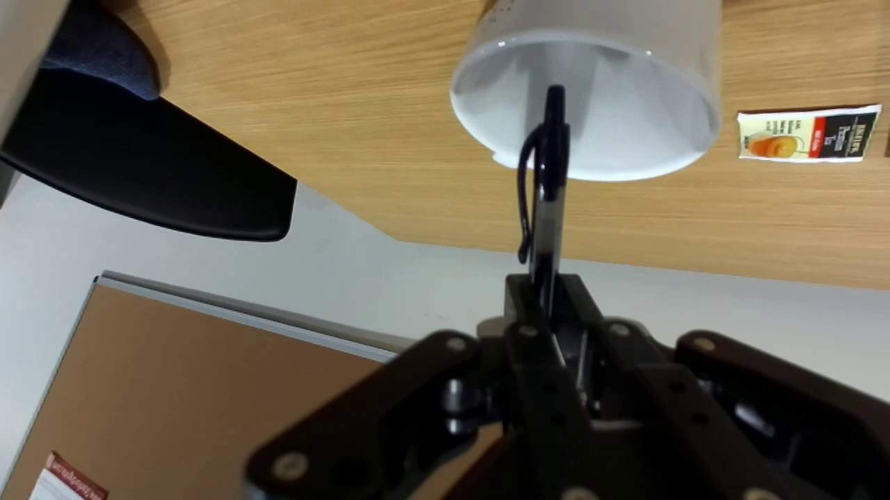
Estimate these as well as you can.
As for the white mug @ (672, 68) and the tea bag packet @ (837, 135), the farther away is the tea bag packet.
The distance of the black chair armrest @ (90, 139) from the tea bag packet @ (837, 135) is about 88.7 centimeters.
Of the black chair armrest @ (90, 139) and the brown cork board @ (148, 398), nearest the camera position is the black chair armrest.
